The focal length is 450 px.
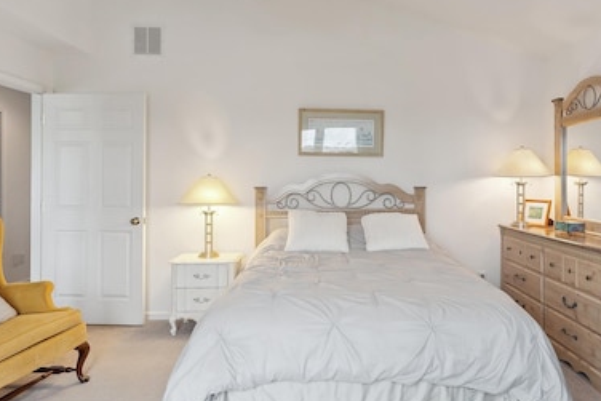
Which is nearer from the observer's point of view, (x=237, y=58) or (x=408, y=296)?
(x=408, y=296)

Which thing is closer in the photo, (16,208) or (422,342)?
(422,342)

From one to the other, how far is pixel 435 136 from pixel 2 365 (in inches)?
147

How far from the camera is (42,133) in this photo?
4.37 metres

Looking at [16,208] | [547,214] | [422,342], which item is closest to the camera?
[422,342]

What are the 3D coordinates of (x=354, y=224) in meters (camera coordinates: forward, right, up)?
(4.21, 0.52, -0.22)

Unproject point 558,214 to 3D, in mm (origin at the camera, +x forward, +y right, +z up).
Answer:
(3779, 2309, -126)

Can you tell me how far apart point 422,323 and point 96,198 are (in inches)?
134

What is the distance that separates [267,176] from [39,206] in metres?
2.10

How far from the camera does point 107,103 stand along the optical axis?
429 centimetres

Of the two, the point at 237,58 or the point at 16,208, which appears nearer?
the point at 237,58

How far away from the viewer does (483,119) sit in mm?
4313

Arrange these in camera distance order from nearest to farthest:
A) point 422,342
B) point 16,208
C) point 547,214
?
point 422,342, point 547,214, point 16,208

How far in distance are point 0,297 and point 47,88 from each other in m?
2.16

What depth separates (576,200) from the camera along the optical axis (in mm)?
3582

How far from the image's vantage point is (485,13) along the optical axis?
373 cm

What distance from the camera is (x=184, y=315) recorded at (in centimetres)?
404

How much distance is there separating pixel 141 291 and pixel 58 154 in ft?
4.86

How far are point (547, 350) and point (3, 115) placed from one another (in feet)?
19.1

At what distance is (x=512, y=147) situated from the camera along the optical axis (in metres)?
4.31

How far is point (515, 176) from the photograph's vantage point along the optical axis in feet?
13.1

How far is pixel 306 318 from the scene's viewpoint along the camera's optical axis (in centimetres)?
211

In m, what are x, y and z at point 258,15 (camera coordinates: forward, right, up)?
(4.34, -0.40, 1.82)
